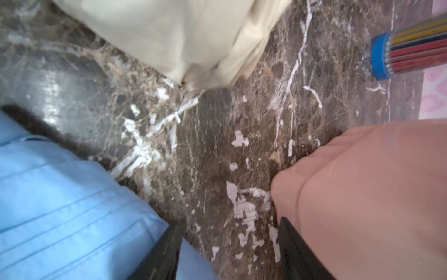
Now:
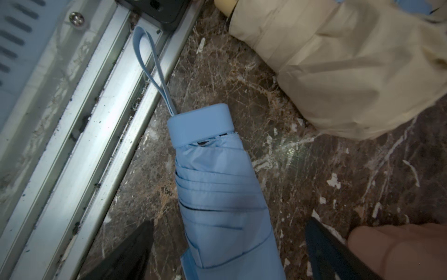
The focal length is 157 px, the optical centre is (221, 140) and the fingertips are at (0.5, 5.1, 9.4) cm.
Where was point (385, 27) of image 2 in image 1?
out of view
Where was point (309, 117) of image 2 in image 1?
[165, 73]
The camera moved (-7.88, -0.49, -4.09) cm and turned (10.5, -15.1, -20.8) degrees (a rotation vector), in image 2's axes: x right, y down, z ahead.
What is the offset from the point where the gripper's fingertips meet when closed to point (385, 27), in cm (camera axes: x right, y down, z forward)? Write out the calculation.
Same point in image 1: out of view, so can't triangulate
Estimated depth ≈ 8.5 cm
Right of the camera ≈ 8.9 cm
Down from the camera ≈ -5.7 cm
From the fingertips = (right, down, depth) − fingertips = (8.9, -5.7, 8.5) − (0.5, 5.1, 9.4) = (8.4, -10.8, -0.9) cm
Between the fingers? no
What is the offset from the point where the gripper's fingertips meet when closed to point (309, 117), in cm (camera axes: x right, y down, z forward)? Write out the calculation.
Same point in image 1: (165, 73)
Lens distortion: small
Corrected for the turn = (165, 73) rotated by (-10.5, 15.1, 20.8) degrees = (229, 100)
Disparity in x = 229 − 309 = -80 px
Pixels from centre = 229 − 221 = 8 px
Depth = (focal length × move right − pixels from centre × move ahead) ÷ disparity = (157 × (-7.88) − 8 × (-4.09)) ÷ (-80) = (-1237.16 − (-32.72)) ÷ (-80) = -1204.44 ÷ (-80) = 15.1 cm
Right of the camera = (x − centre x) × depth ÷ focal length = (309 − 221) × 15.1 ÷ 157 = 8.5 cm
Down from the camera = (y − centre y) × depth ÷ focal length = (117 − 140) × 15.1 ÷ 157 = -2.2 cm
From the fingertips = (right, down, depth) − fingertips = (8.5, -2.2, 15.1) − (0.5, 5.1, 9.4) = (8.0, -7.3, 5.7) cm
Between the fingers? no
